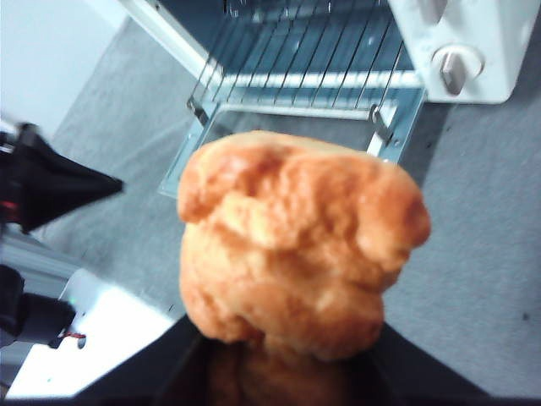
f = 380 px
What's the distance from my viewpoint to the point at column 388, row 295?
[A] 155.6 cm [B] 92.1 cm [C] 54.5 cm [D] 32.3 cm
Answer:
D
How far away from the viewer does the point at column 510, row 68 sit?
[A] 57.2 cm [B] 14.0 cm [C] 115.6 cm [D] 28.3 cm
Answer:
D
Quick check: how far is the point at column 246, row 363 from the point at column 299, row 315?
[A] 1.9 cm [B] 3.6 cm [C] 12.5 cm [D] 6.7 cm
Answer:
A
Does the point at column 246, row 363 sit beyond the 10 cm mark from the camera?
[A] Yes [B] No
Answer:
B
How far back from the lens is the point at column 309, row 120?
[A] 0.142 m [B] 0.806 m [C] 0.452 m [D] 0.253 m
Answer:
C
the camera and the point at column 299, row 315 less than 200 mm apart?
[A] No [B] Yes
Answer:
B
